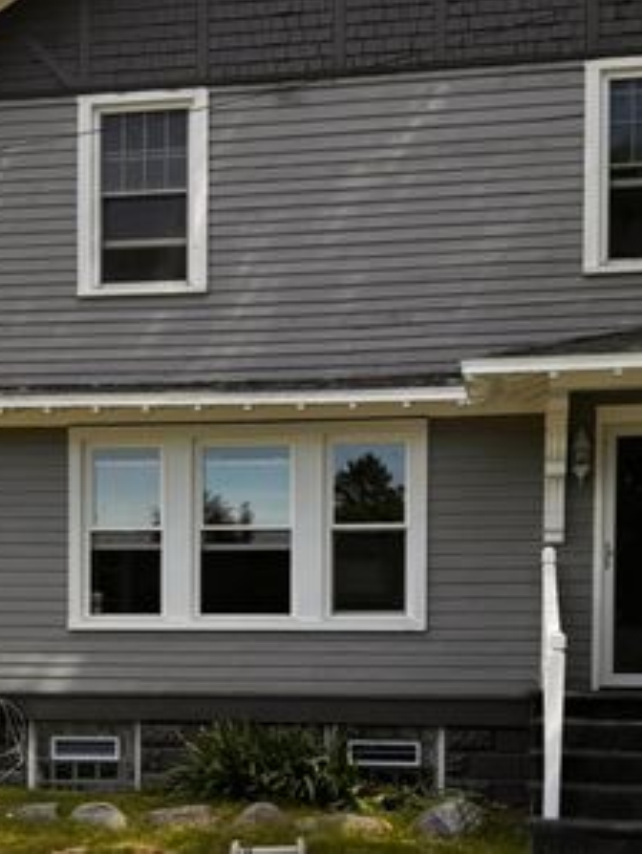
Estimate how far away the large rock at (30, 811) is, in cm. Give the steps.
Edge pixels: (8, 813), (58, 812)
Actual size ≈ 34.8 cm
Size in pixels = √((58 - 8)² + (813 - 812)²) = 50 px
Focal length ≈ 1300 px
Depth = focal length · actual size / size in pixels = 1300 · 34.8 / 50 = 904.8 cm
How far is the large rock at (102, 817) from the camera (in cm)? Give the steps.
Edge pixels: (71, 812), (127, 823)
Actual size ≈ 39.1 cm
Size in pixels = √((127 - 71)² + (823 - 812)²) = 57 px
Depth = focal length · actual size / size in pixels = 1300 · 39.1 / 57 = 891.8 cm
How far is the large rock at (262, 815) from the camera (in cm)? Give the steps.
Edge pixels: (237, 817), (284, 815)
Actual size ≈ 31.3 cm
Size in pixels = √((284 - 237)² + (817 - 815)²) = 47 px
Depth = focal length · actual size / size in pixels = 1300 · 31.3 / 47 = 865.7 cm
